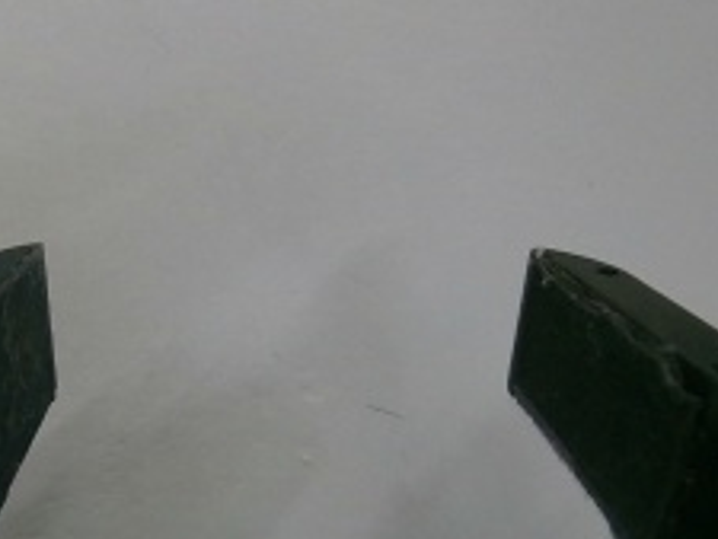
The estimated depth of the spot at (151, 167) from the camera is 152 mm.
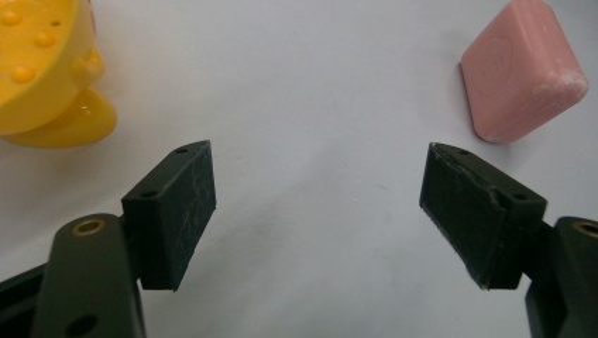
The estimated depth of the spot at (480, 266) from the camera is 80 mm.
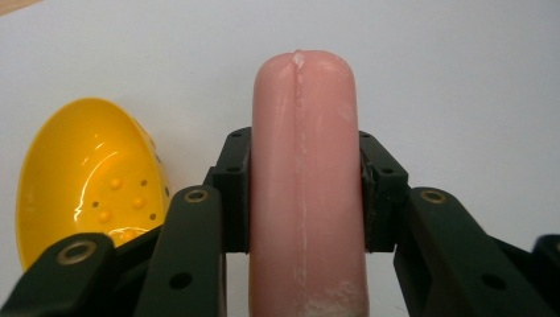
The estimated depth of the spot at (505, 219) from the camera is 202 mm.
